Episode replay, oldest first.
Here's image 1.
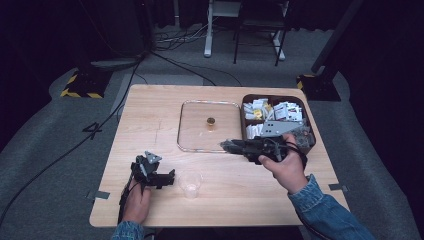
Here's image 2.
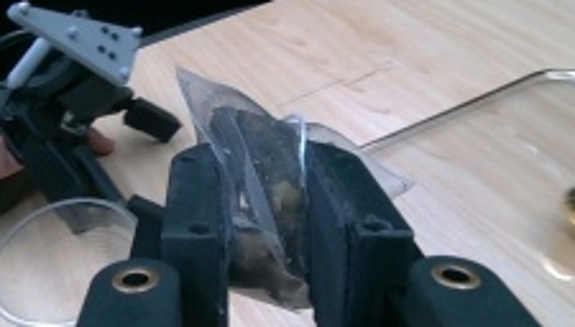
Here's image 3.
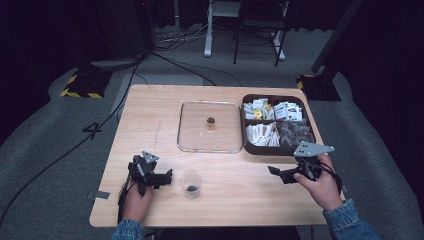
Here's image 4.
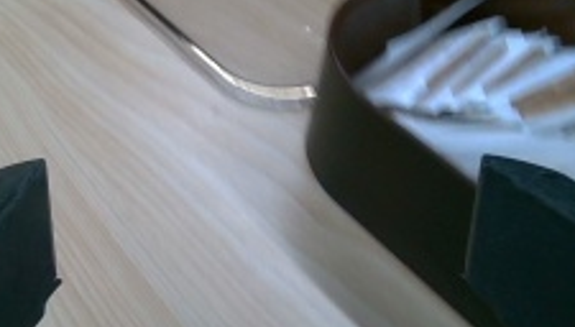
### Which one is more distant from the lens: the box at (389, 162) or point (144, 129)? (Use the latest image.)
point (144, 129)

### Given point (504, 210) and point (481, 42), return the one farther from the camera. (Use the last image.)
point (481, 42)

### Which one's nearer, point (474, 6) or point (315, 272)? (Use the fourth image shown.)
point (315, 272)

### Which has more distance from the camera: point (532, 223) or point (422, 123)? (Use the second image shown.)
point (422, 123)

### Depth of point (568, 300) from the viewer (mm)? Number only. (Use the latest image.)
80

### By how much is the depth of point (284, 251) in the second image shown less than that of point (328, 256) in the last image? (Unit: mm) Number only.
124

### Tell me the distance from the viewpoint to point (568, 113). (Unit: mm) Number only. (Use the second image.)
431

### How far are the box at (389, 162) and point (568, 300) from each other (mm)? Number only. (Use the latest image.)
115

